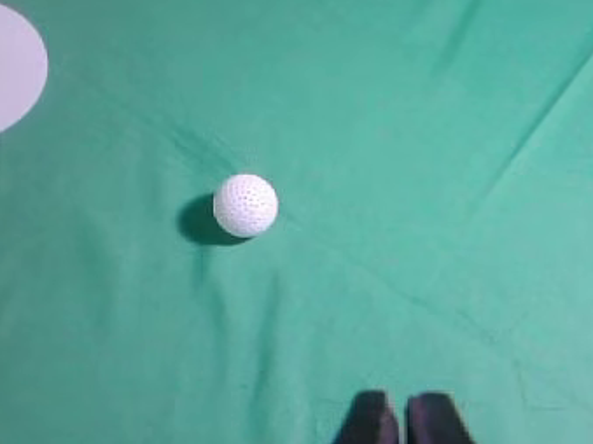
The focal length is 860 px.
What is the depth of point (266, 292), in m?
0.545
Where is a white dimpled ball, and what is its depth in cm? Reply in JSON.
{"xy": [245, 203], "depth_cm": 53.6}
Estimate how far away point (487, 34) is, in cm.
65.5
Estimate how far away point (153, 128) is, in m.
0.608
